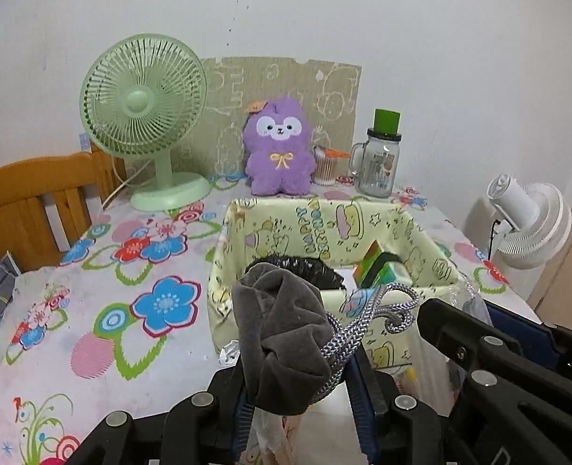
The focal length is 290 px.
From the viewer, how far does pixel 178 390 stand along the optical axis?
21.1 centimetres

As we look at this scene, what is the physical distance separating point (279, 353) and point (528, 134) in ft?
3.527

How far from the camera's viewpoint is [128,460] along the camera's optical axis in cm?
4.8

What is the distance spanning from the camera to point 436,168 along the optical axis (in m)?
0.730

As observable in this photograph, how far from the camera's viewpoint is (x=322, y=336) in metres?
0.090

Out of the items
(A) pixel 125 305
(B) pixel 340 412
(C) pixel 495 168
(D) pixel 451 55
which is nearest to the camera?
(B) pixel 340 412

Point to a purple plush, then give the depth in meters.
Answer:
[280,148], 0.552 meters

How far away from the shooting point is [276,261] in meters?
0.282

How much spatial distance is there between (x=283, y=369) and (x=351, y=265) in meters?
0.281

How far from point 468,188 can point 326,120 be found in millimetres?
498

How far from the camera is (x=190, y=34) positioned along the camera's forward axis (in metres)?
0.509

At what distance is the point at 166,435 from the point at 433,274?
0.797 feet

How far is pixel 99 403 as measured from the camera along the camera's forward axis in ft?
0.608

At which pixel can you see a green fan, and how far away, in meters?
(145, 111), 0.387 meters

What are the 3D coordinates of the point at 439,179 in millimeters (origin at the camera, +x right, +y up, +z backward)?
(437, 165, -746)

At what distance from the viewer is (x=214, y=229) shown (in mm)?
453

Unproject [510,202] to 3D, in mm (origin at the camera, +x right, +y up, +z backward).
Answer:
(595, 103, -606)

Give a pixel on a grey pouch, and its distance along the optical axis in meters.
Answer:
(282,336), 0.085 meters

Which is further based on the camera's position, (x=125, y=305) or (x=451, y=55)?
(x=451, y=55)

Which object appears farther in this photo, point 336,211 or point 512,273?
point 512,273
